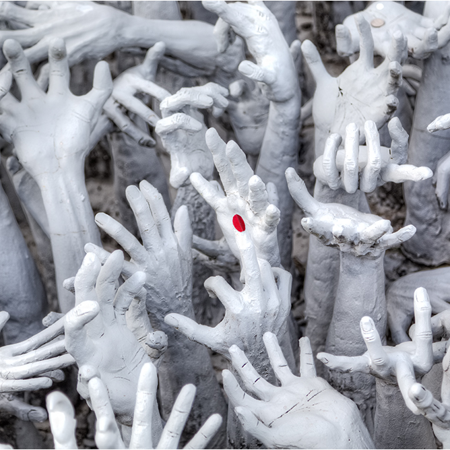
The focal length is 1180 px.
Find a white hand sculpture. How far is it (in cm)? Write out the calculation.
Position in the image: (106, 331)
Endpoints: (93, 253), (120, 422)
Size in the image = √((120 - 93)² + (422 - 253)²) = 171 px
True size ≈ 19.0 cm
Distance = focal length × true size / size in the image = 1180 × 19.0 / 171 = 131.1 cm
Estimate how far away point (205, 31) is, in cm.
172.6
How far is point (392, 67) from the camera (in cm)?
149.2
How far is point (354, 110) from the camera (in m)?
1.561
